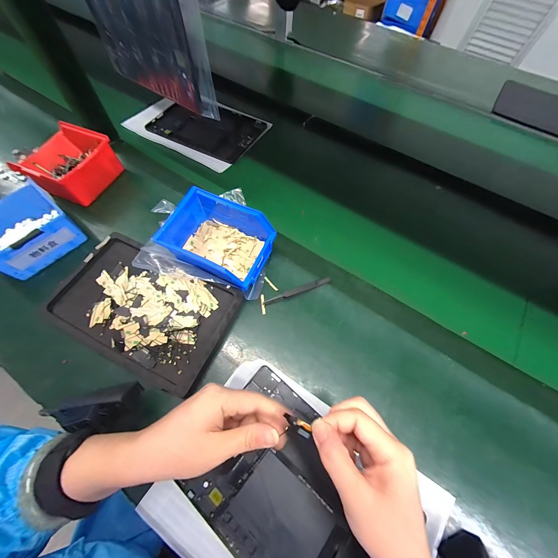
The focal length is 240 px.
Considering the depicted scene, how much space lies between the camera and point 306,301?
0.37 m

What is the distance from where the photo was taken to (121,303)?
0.35 meters

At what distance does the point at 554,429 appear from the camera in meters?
0.30

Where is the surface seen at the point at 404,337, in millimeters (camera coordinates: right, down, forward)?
(182, 85, 344)

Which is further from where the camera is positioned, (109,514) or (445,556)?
(109,514)

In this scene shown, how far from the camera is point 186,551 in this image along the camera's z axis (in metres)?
0.25

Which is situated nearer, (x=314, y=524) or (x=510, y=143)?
(x=314, y=524)

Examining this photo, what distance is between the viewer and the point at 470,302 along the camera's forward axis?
15.42 inches

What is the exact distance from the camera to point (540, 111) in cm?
65.2

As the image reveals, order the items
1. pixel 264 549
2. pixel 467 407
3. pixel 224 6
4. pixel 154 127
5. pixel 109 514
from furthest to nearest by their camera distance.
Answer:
1. pixel 224 6
2. pixel 154 127
3. pixel 109 514
4. pixel 467 407
5. pixel 264 549

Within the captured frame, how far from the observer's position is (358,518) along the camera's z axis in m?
0.16

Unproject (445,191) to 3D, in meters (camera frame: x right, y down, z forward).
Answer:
(0.357, -0.189, 0.510)

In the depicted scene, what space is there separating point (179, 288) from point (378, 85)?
2.759 feet

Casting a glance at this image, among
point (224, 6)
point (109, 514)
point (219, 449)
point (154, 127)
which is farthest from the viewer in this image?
point (224, 6)

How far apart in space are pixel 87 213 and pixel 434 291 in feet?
2.21

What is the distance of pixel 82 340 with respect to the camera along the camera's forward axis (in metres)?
0.34

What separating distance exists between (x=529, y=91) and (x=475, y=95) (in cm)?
18.0

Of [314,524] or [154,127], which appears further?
[154,127]

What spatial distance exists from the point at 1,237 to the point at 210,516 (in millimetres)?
612

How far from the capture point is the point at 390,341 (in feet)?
1.13

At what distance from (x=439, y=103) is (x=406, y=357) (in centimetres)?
75.8

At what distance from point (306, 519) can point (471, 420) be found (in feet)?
0.78

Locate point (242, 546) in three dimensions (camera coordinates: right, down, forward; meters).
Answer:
(-0.038, 0.276, 0.245)
